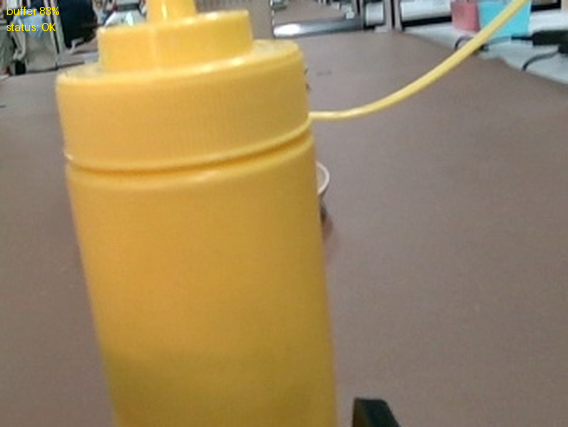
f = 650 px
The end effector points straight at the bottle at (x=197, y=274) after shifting 8 mm right and 41 mm up.
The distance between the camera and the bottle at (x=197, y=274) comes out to 140 mm.
